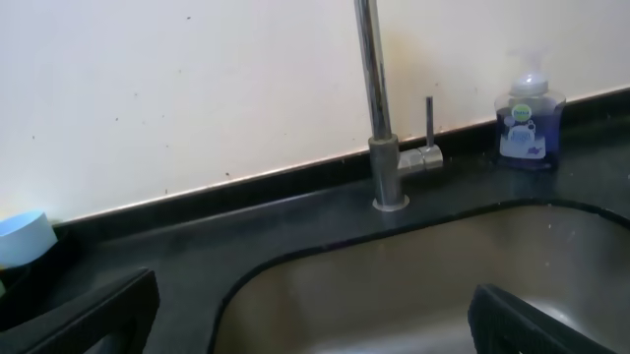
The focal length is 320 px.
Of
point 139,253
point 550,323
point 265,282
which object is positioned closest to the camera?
point 550,323

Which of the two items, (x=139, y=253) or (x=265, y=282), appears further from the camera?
(x=139, y=253)

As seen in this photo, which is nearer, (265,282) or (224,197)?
(265,282)

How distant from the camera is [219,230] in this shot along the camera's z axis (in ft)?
1.440

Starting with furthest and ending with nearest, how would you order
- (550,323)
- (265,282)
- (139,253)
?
1. (139,253)
2. (265,282)
3. (550,323)

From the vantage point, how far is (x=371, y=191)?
0.440 meters

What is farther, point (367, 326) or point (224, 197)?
point (224, 197)

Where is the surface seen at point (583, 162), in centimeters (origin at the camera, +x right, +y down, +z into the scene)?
(33.4, -2.2, 39.6)

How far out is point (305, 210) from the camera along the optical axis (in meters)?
0.435

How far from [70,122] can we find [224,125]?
20.9cm

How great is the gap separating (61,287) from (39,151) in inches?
7.63

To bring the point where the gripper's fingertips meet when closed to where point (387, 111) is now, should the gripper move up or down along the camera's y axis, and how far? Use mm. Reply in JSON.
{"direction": "up", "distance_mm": 108}

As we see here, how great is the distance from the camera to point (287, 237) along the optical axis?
387 mm

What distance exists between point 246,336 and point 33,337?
290mm

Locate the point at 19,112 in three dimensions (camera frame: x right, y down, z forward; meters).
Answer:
(-0.394, -0.091, 0.429)

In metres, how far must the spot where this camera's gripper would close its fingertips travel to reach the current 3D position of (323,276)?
0.271

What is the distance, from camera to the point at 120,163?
462mm

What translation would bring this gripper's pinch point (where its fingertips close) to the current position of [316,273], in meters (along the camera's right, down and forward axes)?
(0.003, 0.074, 0.259)

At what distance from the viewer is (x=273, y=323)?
0.347 m

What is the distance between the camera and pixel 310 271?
1.172 feet

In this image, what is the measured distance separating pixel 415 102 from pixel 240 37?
254 mm

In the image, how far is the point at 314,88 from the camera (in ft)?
1.444

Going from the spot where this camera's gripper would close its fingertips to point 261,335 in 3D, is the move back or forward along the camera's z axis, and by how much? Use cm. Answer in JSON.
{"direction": "forward", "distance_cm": 23.7}

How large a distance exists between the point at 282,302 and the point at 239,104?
0.263 meters

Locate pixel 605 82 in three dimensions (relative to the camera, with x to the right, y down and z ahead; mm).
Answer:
(429, -144, 470)

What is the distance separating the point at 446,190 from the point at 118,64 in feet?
1.479

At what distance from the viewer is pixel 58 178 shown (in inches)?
18.26
